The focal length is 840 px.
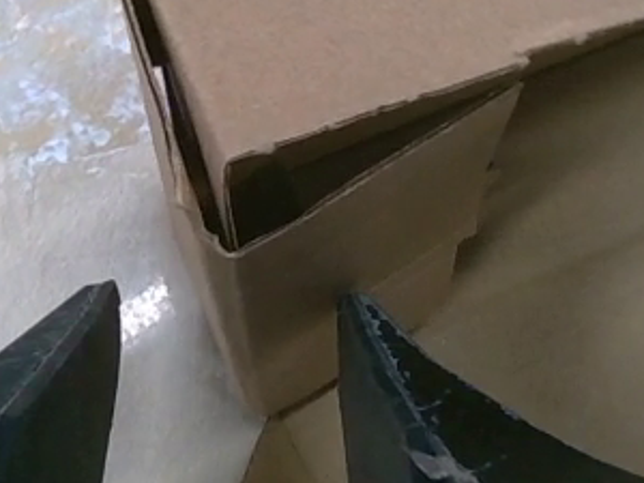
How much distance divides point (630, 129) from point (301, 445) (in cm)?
11.6

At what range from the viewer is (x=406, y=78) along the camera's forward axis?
10.9 centimetres

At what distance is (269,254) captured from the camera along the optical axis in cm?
11.8

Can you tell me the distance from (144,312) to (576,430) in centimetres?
10.6

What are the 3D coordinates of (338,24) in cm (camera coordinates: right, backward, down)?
(0.2, -11.4, -3.0)

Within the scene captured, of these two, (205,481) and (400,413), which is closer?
(400,413)

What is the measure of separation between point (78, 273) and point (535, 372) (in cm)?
11.2

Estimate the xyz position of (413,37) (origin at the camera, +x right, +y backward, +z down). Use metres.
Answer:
(0.012, -0.113, -0.028)

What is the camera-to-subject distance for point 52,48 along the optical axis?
20.8 centimetres

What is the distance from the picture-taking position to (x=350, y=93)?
0.108 m

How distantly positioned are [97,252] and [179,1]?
0.098 meters

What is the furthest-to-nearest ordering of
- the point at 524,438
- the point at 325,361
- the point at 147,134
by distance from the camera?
the point at 147,134
the point at 325,361
the point at 524,438

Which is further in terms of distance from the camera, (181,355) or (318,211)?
(181,355)

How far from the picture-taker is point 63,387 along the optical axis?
0.351ft

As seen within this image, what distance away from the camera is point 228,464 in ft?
0.634

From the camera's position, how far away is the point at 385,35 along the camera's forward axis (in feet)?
0.370

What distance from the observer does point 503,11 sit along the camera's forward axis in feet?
0.379

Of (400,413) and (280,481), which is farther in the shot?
(280,481)

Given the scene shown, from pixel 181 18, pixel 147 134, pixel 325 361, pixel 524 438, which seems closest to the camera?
pixel 524 438

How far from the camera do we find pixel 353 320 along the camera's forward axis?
132mm

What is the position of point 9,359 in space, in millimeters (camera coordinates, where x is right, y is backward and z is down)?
(-40, -107, 15)

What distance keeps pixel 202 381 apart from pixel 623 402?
3.95 inches

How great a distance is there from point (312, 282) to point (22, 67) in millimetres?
114
